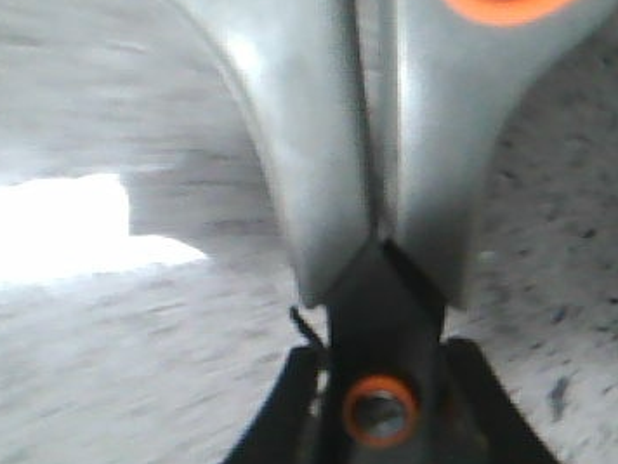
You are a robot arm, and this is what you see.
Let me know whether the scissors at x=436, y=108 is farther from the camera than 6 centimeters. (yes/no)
Yes

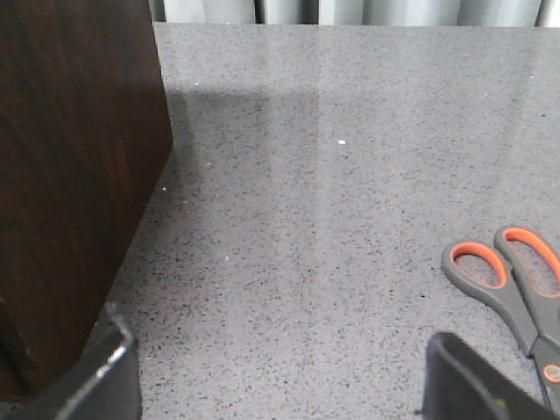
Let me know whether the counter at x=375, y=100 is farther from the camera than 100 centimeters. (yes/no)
No

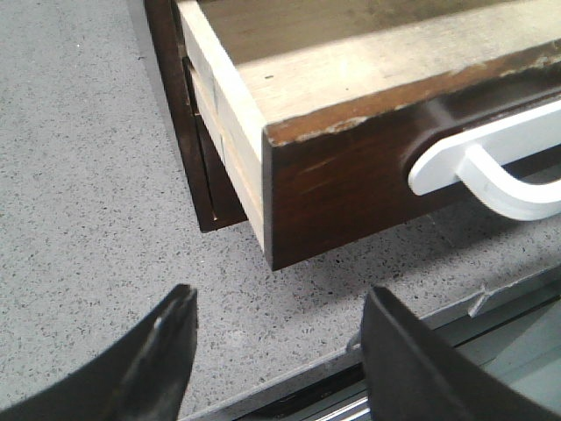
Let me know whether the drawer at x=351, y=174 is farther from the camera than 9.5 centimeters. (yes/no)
Yes

